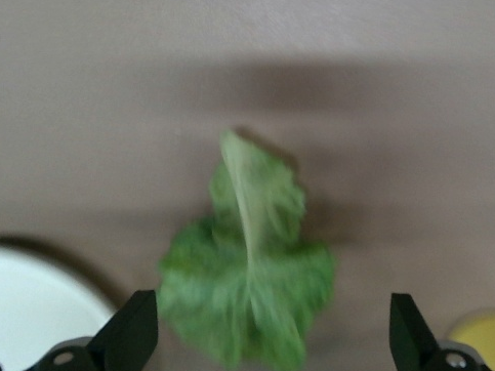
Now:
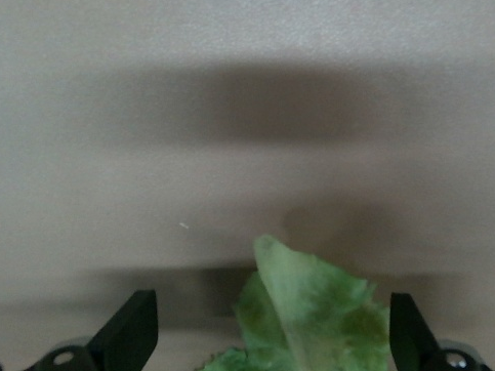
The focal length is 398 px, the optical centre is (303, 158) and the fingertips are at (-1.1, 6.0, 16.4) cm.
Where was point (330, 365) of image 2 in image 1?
[263, 218]
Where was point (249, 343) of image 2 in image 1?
[216, 208]
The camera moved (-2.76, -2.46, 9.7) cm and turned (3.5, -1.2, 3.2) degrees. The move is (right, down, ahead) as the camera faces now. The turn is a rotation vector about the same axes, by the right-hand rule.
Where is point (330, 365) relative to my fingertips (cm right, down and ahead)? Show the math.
Same point in image 1: (263, 218)
Lens distortion: small
With the camera's turn undone = (263, 218) rotated by (-3.5, 1.2, -3.2) degrees = (275, 245)
Parallax in y = 245 - 365 = -120 px
Pixels from centre = 245 - 158 = 87 px
Depth = (focal length × move down - pixels from centre × move ahead) / parallax = (398 × (-2.46) - 87 × 9.7) / (-120) = (-979.08 - 843.9) / (-120) = -1822.98 / (-120) = 15.2 cm
Right of the camera = (x - centre x) × depth / focal length = (330 - 303) × 15.2 / 398 = 1.0 cm
Down from the camera = (y - centre y) × depth / focal length = (365 - 158) × 15.2 / 398 = 7.9 cm
From the fingertips = (right, down, depth) - fingertips = (1.0, 7.9, 15.2) - (-1.1, 6.0, 16.4) = (2.1, 1.9, -1.2) cm
If I closed now, would that point be between the fingertips? no
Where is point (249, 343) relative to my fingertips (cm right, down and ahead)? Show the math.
Same point in image 1: (216, 208)
Lens distortion: small
With the camera's turn undone = (216, 208) rotated by (-3.5, 1.2, -3.2) degrees = (227, 237)
Parallax in y = 237 - 343 = -106 px
Pixels from centre = 237 - 158 = 79 px
Depth = (focal length × move down - pixels from centre × move ahead) / parallax = (398 × (-2.46) - 79 × 9.7) / (-106) = (-979.08 - 766.3) / (-106) = -1745.38 / (-106) = 16.5 cm
Right of the camera = (x - centre x) × depth / focal length = (249 - 303) × 16.5 / 398 = -2.2 cm
Down from the camera = (y - centre y) × depth / focal length = (343 - 158) × 16.5 / 398 = 7.7 cm
From the fingertips = (right, down, depth) - fingertips = (-2.2, 7.7, 16.5) - (-1.1, 6.0, 16.4) = (-1.1, 1.7, 0.1) cm
If I closed now, would that point be between the fingertips? maybe
